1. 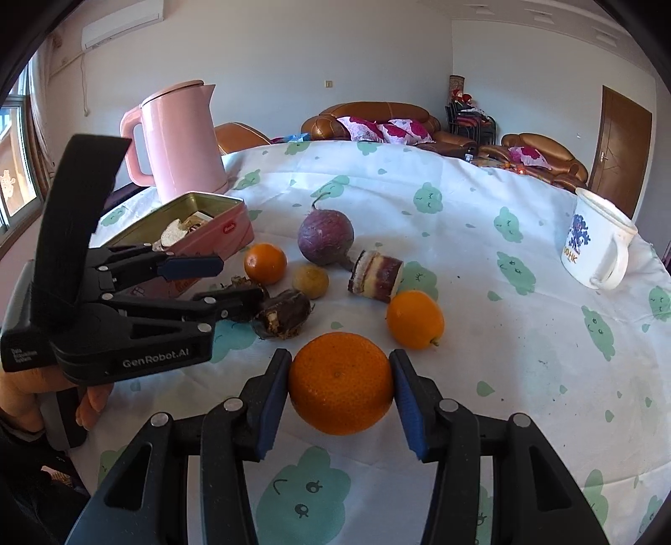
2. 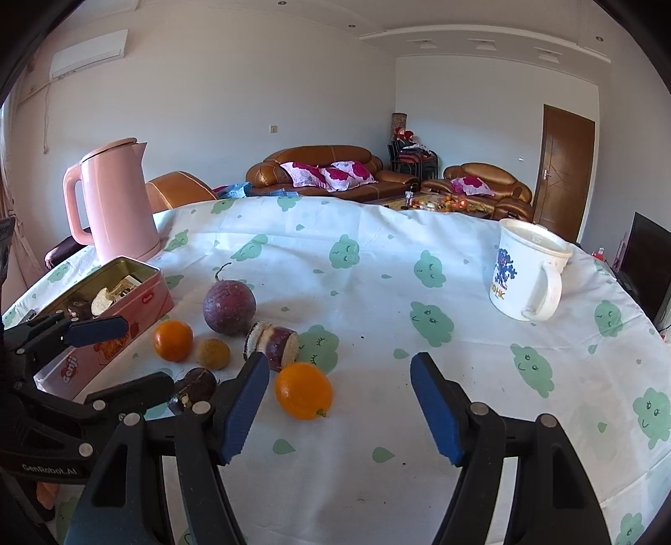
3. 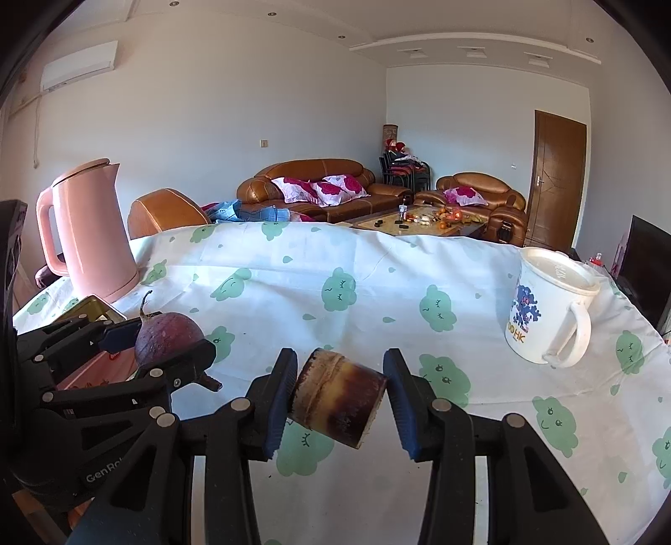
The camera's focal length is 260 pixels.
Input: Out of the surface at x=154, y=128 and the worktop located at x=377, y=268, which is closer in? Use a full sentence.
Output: Weighing the surface at x=154, y=128 against the worktop located at x=377, y=268 for camera distance, the nearer is the worktop located at x=377, y=268.
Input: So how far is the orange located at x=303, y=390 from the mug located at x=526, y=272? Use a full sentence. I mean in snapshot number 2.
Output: A string stretched from the orange located at x=303, y=390 to the mug located at x=526, y=272 would measure 24.1 cm.
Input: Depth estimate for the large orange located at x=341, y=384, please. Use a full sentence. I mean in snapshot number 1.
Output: The distance between the lens and the large orange located at x=341, y=384 is 9.4 cm.
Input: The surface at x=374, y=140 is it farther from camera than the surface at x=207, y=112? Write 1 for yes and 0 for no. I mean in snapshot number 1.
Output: 1
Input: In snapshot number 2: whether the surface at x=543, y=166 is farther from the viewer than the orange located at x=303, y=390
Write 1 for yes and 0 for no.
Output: 1
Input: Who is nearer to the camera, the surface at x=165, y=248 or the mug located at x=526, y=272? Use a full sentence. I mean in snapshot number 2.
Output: Of the surface at x=165, y=248 and the mug located at x=526, y=272, the shallower in depth is the mug located at x=526, y=272.
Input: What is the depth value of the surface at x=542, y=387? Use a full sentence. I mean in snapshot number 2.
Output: The camera's distance to the surface at x=542, y=387 comes out to 16.4 cm.
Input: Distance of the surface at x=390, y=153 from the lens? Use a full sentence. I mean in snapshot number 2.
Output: The range from the camera to the surface at x=390, y=153 is 387.9 cm.
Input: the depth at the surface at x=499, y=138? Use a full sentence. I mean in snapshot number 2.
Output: From the lens, the surface at x=499, y=138 is about 284.8 cm away.
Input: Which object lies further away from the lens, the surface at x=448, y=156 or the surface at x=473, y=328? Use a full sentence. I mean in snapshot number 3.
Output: Of the surface at x=448, y=156 and the surface at x=473, y=328, the more distant from the viewpoint is the surface at x=448, y=156.
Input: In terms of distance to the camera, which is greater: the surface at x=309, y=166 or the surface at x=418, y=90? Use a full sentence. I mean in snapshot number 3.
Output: Given the surface at x=309, y=166 and the surface at x=418, y=90, the farther one from the lens is the surface at x=418, y=90.
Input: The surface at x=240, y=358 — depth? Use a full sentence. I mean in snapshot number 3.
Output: The distance between the lens and the surface at x=240, y=358 is 22.1 cm.
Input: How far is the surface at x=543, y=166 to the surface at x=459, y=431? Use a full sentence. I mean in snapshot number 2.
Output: The surface at x=543, y=166 and the surface at x=459, y=431 are 433.2 cm apart.
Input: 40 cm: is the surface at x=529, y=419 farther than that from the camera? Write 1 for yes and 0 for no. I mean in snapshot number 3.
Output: 0
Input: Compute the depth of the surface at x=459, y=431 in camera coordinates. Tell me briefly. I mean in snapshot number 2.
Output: The surface at x=459, y=431 is at a depth of 6.4 cm.
